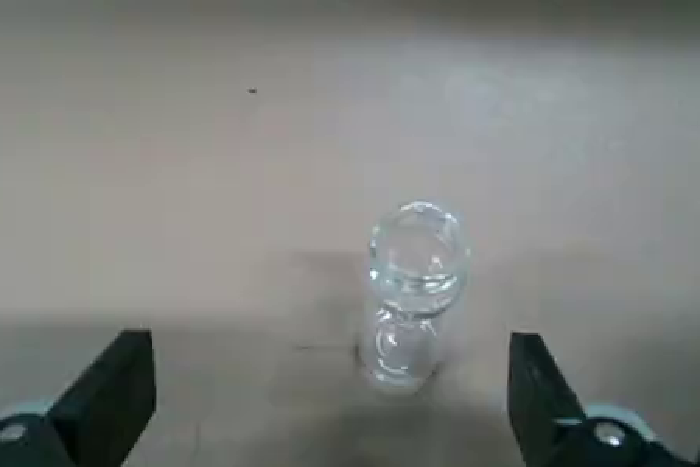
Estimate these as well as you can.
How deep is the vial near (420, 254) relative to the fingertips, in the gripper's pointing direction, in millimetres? roughly 13mm
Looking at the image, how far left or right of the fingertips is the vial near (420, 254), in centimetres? 2.3cm to the right
